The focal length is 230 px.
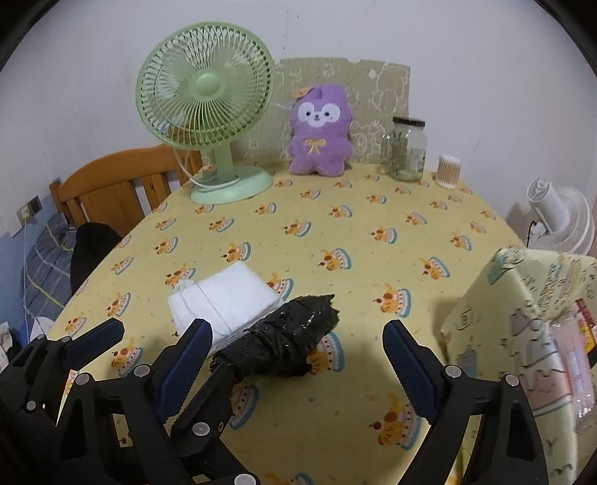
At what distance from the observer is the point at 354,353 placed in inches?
6.42

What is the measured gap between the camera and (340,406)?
12.8 centimetres

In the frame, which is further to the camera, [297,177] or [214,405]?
[297,177]

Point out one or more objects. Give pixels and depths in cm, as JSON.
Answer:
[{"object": "patterned fabric basket", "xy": [488, 323], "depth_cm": 9.7}, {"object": "folded white towel", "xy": [226, 300], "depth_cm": 18.2}, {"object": "purple plush", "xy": [322, 129], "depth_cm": 43.7}]

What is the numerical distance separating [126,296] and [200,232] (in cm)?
14.3

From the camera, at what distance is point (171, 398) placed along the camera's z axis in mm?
62

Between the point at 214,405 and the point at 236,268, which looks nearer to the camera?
the point at 214,405

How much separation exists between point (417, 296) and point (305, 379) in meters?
0.133

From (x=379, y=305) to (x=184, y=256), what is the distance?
23.7cm

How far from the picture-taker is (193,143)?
316 mm

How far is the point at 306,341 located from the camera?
6.08 inches

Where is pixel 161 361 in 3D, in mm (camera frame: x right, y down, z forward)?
(-53, 45, 71)

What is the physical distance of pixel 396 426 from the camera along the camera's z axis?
10.9 cm

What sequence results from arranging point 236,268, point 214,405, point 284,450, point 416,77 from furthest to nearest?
1. point 416,77
2. point 236,268
3. point 284,450
4. point 214,405

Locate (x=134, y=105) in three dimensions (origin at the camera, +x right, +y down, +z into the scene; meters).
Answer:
(-0.496, -0.433, 0.493)

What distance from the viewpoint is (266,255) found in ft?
0.883

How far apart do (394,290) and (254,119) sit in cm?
32.5

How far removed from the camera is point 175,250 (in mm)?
291
